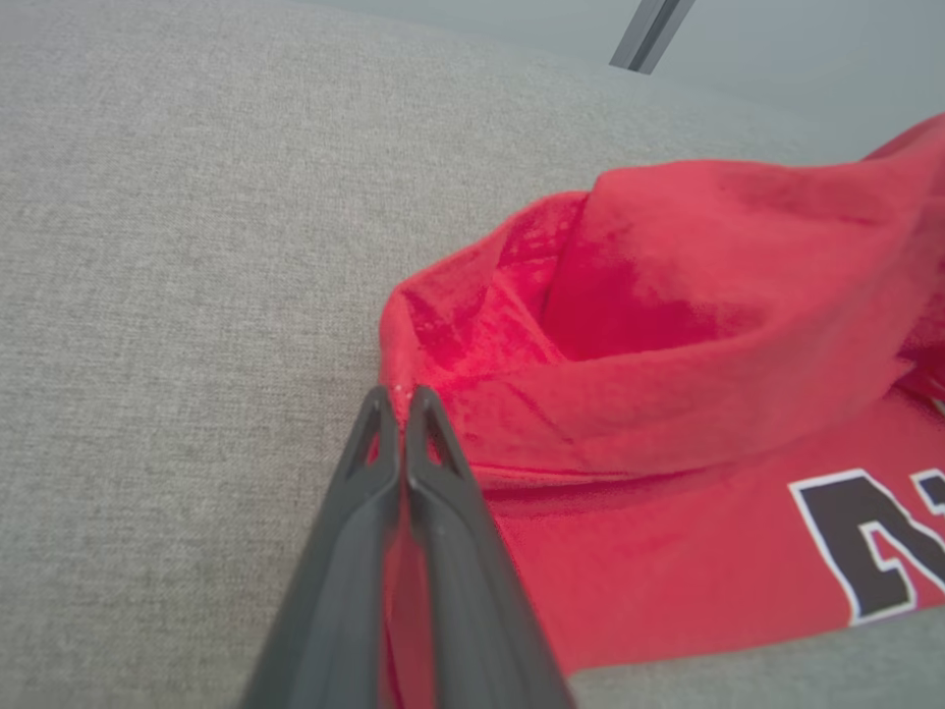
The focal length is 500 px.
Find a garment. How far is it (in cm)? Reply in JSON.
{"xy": [735, 350], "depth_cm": 11.8}
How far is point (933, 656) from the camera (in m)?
0.142
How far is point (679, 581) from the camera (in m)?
0.136
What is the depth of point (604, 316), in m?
0.145
